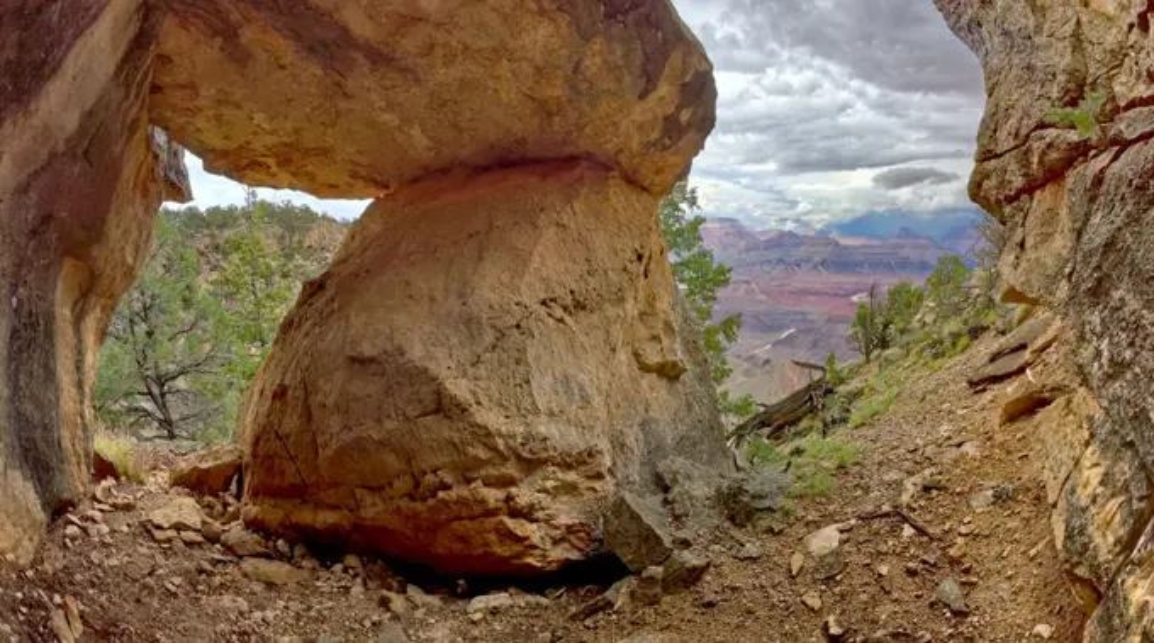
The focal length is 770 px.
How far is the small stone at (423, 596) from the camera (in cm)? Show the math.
Edge pixels: (405, 586), (442, 604)
True size ≈ 24.3 cm
Size in pixels = √((442 - 405)² + (604 - 586)²) = 41 px
Distance = focal length · true size / size in pixels = 770 · 24.3 / 41 = 456.4 cm
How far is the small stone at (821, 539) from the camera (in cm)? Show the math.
Edge pixels: (806, 550), (842, 533)
True size ≈ 21.7 cm
Size in pixels = √((842 - 806)² + (550 - 533)²) = 40 px
Distance = focal length · true size / size in pixels = 770 · 21.7 / 40 = 417.7 cm
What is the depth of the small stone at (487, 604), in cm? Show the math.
Edge pixels: (466, 607), (513, 600)
True size ≈ 27.5 cm
Size in pixels = √((513 - 466)² + (607 - 600)²) = 48 px
Distance = focal length · true size / size in pixels = 770 · 27.5 / 48 = 441.1 cm
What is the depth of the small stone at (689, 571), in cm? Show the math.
Edge pixels: (663, 566), (710, 566)
True size ≈ 25.8 cm
Size in pixels = 710 - 663 = 47 px
Distance = focal length · true size / size in pixels = 770 · 25.8 / 47 = 422.7 cm
